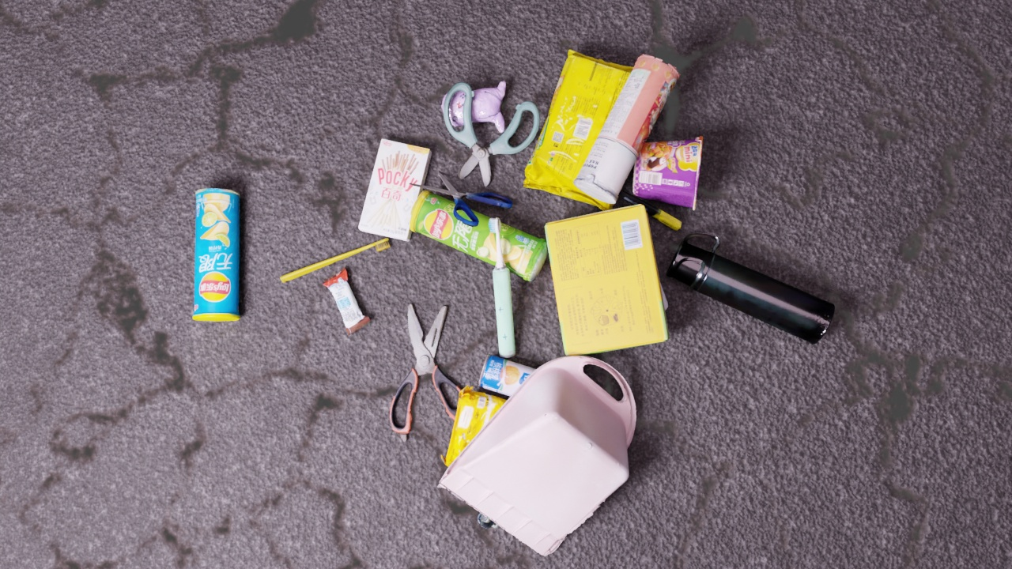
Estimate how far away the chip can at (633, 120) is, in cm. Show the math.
Edges: (661, 60), (591, 198)
Actual size across the view ≈ 23.1 cm
Apparent size = √((661 - 591)² + (198 - 60)²) = 155 px
Focal length ≈ 730 px
Distance from the camera = focal length × actual size / apparent size = 730 × 23.1 / 155 = 108.8 cm
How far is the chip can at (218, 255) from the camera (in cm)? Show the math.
Edges: (215, 187), (215, 321)
Actual size across the view ≈ 21.8 cm
Apparent size = 321 - 187 = 134 px
Distance from the camera = focal length × actual size / apparent size = 730 × 21.8 / 134 = 118.8 cm
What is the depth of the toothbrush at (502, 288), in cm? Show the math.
Edges: (496, 218), (508, 358)
Actual size across the view ≈ 21.7 cm
Apparent size = √((508 - 496)² + (358 - 218)²) = 141 px
Distance from the camera = focal length × actual size / apparent size = 730 × 21.7 / 141 = 112.3 cm
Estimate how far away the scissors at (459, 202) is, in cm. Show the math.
Edges: (412, 183), (512, 205)
Actual size across the view ≈ 16.1 cm
Apparent size = √((512 - 412)² + (205 - 183)²) = 102 px
Distance from the camera = focal length × actual size / apparent size = 730 × 16.1 / 102 = 115.2 cm
